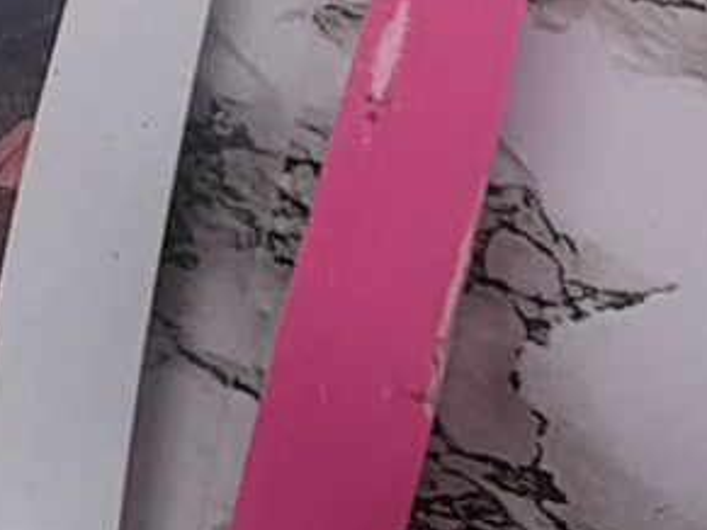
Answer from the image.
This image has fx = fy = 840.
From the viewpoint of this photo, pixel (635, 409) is 4.5 in away.
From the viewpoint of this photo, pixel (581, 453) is 4.5 in away.
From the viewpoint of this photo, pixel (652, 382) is 4.5 in away.
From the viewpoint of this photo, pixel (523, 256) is 4.8 in away.
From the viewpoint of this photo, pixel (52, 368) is 4.6 in away.
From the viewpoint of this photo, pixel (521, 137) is 4.9 in away.
